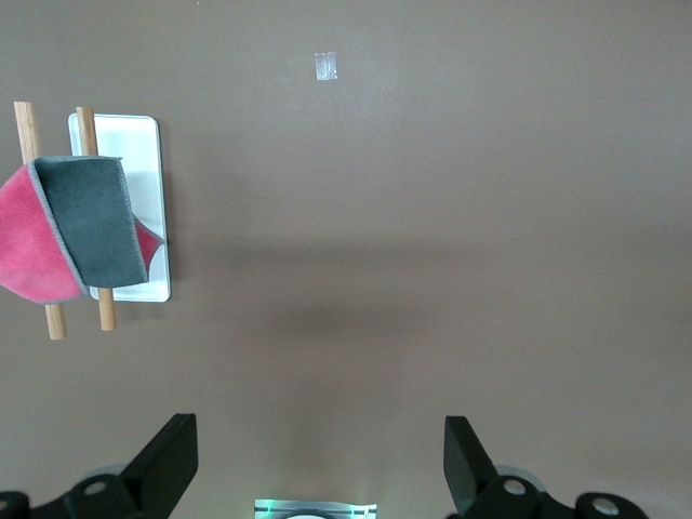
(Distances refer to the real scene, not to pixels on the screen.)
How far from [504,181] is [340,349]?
311mm

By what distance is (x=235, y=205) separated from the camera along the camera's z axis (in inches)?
20.98

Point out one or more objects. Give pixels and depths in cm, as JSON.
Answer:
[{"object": "cloth", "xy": [81, 233], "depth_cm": 41.1}, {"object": "tray", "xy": [146, 142], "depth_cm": 50.8}]

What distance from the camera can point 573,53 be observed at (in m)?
0.488

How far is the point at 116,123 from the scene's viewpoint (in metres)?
0.503

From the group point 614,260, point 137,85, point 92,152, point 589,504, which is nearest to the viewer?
point 589,504

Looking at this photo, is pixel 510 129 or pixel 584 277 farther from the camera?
pixel 584 277

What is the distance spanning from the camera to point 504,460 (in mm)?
632

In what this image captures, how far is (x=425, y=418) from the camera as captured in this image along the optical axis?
613 millimetres

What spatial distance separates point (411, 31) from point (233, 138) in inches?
9.66

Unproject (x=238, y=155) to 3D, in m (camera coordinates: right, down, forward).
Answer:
(-0.137, -0.135, 0.517)

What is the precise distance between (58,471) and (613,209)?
88.0 centimetres

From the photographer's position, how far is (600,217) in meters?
0.537

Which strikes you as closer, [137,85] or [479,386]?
[137,85]

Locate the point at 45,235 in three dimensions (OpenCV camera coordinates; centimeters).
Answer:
(-28.7, -2.8, 39.3)

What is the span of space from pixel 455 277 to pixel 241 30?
399mm

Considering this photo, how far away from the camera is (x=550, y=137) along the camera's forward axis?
51.2 centimetres

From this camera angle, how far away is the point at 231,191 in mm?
528
